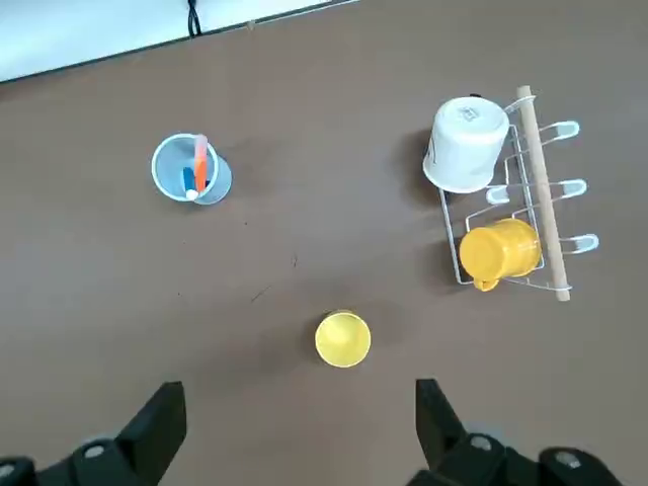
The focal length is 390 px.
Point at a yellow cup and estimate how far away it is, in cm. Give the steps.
Location: (342, 338)
Endpoints: (314, 339), (371, 339)
Size in pixels = 371 - 314 = 57 px
True size ≈ 8.0 cm
Distance from the camera = focal length · true size / size in pixels = 390 · 8.0 / 57 = 54.7 cm
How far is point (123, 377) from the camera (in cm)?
62.7
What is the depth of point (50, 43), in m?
0.608
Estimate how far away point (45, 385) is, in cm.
62.9
